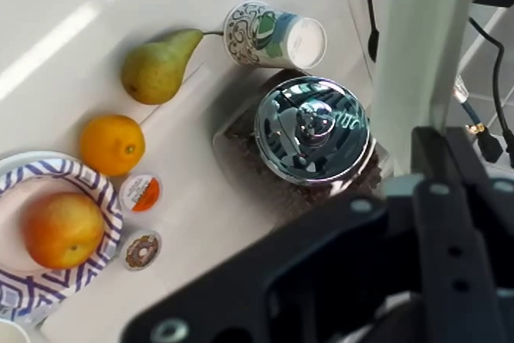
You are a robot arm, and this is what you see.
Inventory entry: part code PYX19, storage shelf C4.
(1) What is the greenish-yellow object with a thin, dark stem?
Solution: It is a pear.
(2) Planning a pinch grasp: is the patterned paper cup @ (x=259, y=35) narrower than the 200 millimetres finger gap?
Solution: yes
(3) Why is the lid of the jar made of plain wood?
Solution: The lid is not wooden; it is shiny and silver in colour.
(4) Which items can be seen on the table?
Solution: A pear, two round orange fruits, a patterned bowl, a paper cup, two small round pods and a jar with a shiny lid
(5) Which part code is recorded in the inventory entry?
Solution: PYX19
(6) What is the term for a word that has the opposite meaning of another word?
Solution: Such a word is called an antonym.
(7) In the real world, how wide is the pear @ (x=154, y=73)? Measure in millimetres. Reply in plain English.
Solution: Just about 62 millimetres.
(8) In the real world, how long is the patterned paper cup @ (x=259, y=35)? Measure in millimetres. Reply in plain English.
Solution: Looks like 134 millimetres.
